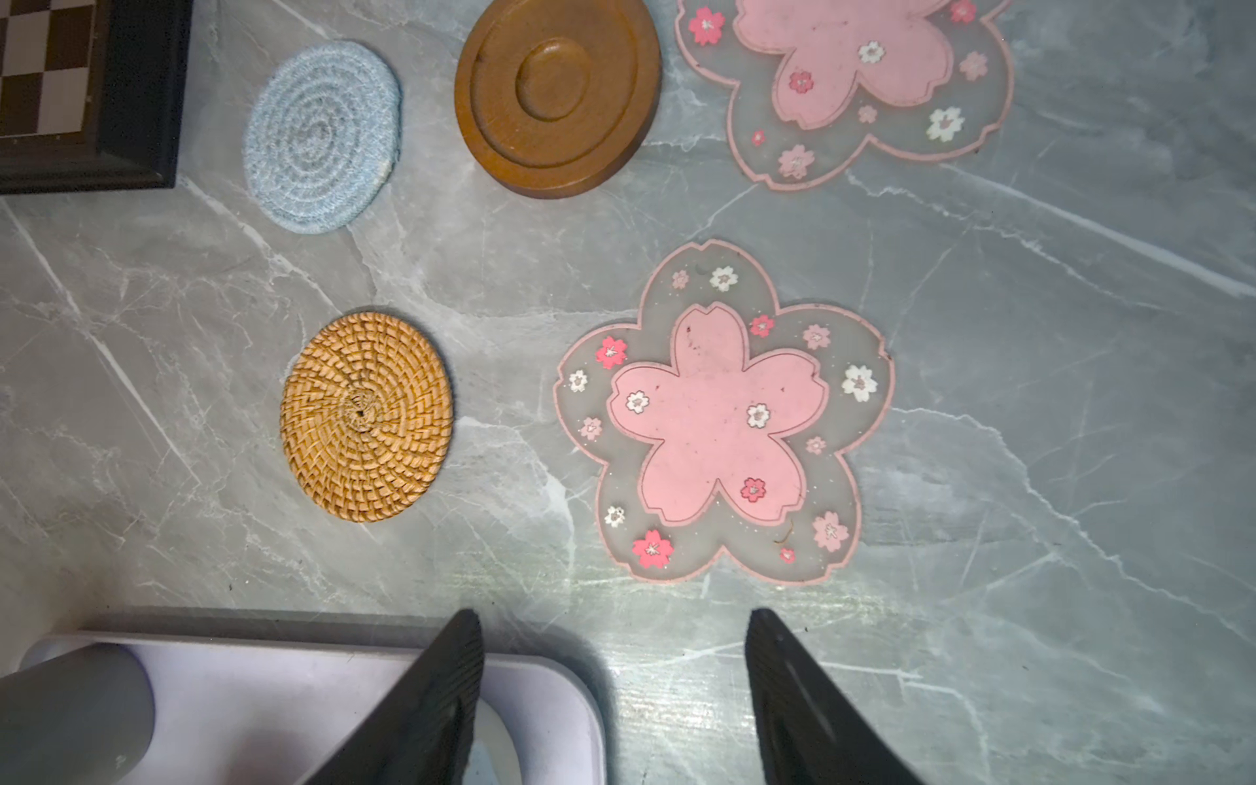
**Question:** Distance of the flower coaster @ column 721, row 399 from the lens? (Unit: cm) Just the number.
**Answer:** 21.1

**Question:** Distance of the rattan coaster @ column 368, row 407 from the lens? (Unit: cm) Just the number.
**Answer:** 24.6

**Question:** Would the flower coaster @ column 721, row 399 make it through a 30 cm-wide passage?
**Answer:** Yes

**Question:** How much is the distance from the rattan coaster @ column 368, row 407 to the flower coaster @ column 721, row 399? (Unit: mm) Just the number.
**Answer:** 192

